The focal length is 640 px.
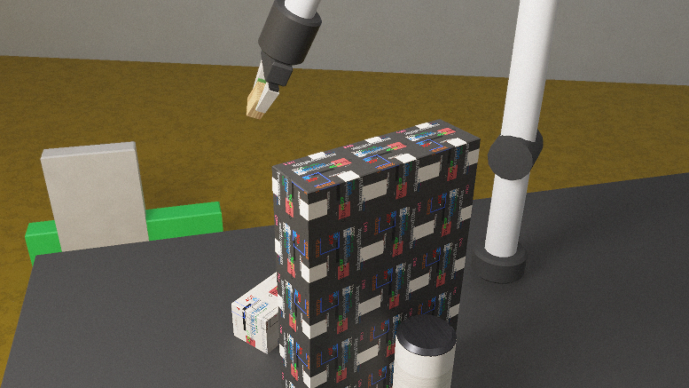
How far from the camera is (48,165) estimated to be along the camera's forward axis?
1855mm

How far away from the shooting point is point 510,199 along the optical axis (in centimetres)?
79.3

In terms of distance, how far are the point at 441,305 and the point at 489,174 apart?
224.9cm

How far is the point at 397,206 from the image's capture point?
1.696ft

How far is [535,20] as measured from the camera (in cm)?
68.5

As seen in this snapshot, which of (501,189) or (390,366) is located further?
(501,189)

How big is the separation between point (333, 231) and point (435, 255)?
13.0 cm

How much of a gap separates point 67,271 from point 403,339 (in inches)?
20.33

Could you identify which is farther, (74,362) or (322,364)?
(74,362)

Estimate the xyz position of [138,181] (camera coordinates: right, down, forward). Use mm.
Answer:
(-621, -38, 1948)

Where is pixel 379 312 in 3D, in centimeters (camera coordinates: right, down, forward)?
(3.1, 10.4, 56.1)

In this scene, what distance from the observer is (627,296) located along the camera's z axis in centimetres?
82.0

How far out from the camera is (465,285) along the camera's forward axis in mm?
838

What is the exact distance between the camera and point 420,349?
0.54m

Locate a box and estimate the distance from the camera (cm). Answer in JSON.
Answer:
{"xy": [367, 257], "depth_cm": 52.1}

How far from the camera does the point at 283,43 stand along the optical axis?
2.770 ft

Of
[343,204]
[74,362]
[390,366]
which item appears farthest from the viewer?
[74,362]

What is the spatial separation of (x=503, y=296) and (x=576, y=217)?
257 mm
